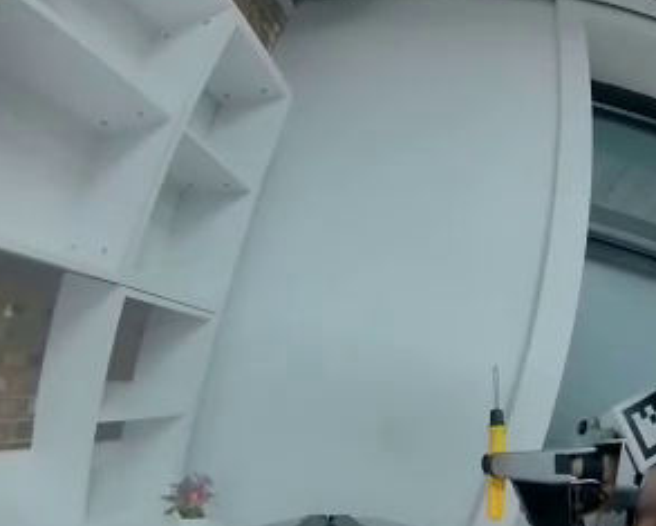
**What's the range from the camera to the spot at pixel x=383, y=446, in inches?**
29.8

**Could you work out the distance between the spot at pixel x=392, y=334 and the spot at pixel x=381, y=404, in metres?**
0.183

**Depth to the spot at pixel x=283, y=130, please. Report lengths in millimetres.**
1209

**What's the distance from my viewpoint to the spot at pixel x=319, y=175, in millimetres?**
1087

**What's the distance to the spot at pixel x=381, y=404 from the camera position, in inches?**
31.3

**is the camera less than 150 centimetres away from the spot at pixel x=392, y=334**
Yes

